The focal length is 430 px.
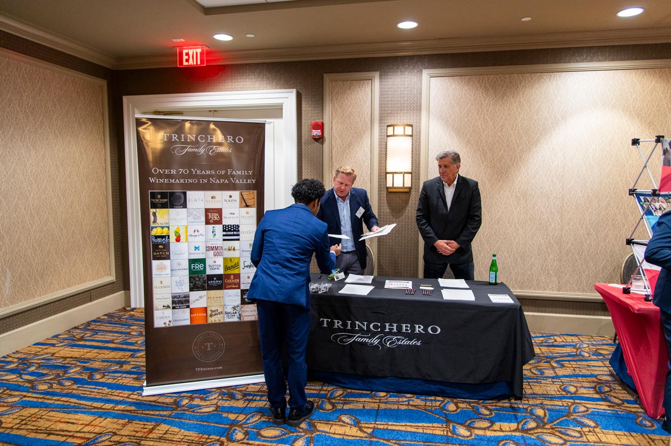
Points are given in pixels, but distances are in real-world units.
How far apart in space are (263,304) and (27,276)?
9.14 feet

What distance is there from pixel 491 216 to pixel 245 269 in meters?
2.52

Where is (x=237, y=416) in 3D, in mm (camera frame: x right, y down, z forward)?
(-615, 1215, 2680)

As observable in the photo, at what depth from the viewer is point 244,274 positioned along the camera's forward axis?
3.08m

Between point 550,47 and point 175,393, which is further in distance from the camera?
point 550,47

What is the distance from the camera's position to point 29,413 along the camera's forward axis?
2.72m

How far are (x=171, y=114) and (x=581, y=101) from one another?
430 centimetres

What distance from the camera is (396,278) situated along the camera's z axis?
334 centimetres

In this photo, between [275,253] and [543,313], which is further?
[543,313]

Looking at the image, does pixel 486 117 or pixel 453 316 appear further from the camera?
pixel 486 117

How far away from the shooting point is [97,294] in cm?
471

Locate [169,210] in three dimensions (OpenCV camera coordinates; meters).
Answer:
(-1.13, -0.09, 2.93)

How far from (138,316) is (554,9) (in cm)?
493

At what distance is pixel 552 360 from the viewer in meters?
3.50

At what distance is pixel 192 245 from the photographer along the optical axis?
2.97m

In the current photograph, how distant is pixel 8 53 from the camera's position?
143 inches

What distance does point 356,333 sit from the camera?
9.47ft

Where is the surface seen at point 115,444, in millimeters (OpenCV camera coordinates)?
(-1232, 1238, 2393)

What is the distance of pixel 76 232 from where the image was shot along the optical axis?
14.6 feet

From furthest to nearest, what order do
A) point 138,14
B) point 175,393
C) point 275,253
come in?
point 138,14
point 175,393
point 275,253

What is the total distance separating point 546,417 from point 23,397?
3457 millimetres

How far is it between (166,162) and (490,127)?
2.99m

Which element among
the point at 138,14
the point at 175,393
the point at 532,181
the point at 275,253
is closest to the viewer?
the point at 275,253
